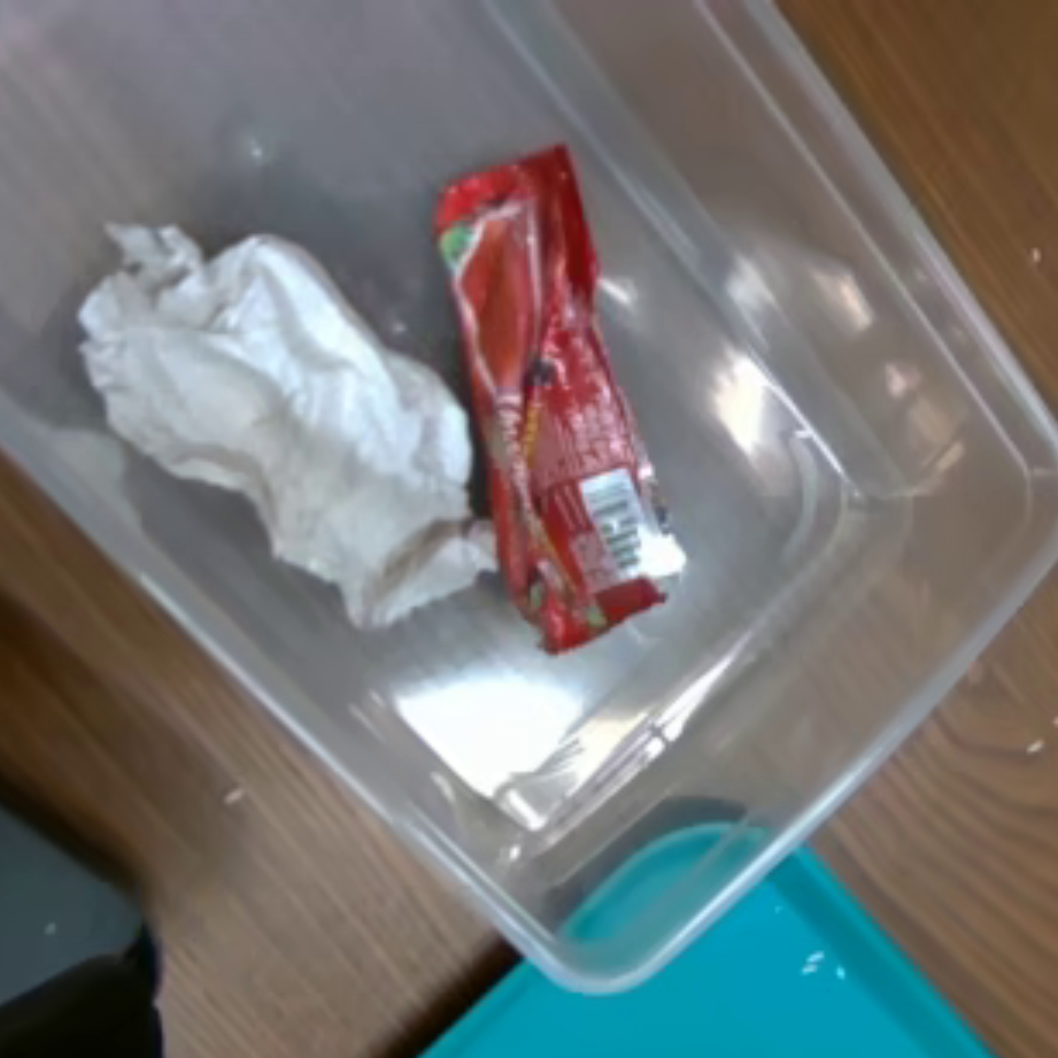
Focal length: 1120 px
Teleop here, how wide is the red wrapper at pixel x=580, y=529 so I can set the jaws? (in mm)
My estimate is 42 millimeters.
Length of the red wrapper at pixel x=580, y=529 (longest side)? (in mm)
My estimate is 132 millimeters.
